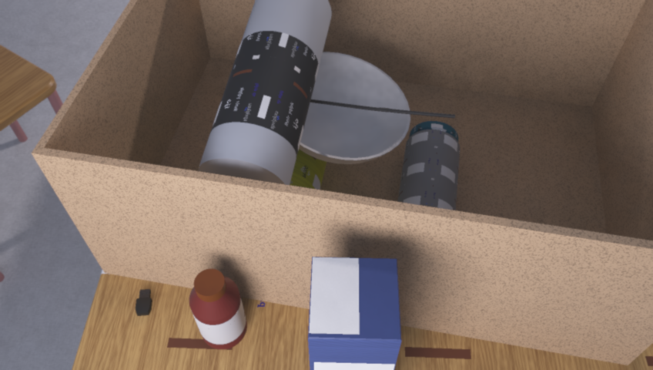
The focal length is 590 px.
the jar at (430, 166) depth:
71 cm
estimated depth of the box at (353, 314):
46 cm
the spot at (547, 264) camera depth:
51 cm
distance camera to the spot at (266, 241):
57 cm
